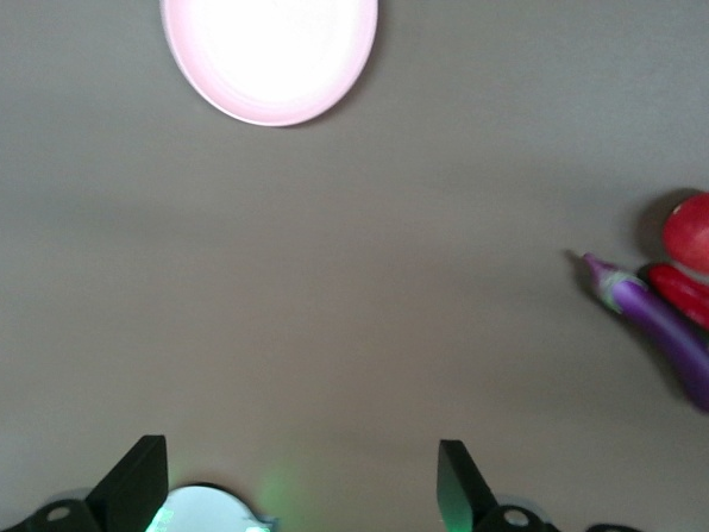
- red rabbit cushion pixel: red rabbit cushion not visible
